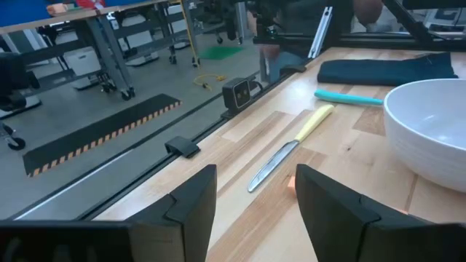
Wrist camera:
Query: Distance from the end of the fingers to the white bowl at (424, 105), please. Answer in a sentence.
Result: The gap between the jaw tips and the white bowl at (424, 105) is about 28.2 centimetres.
